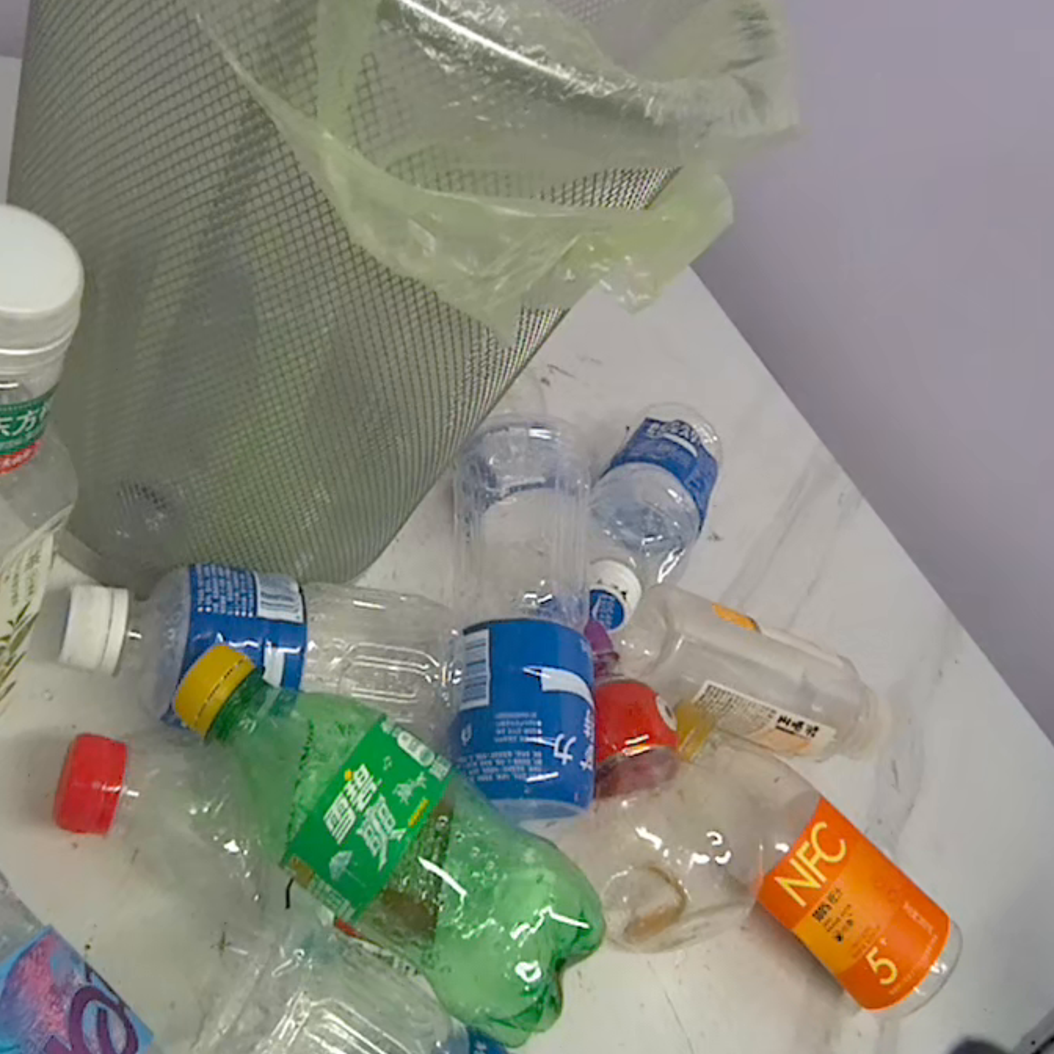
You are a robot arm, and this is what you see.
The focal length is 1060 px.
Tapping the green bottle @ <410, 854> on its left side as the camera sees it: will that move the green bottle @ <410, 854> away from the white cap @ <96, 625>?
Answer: yes
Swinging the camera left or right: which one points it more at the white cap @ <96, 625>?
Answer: left
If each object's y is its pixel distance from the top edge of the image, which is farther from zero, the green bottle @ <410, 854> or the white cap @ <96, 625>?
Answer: the green bottle
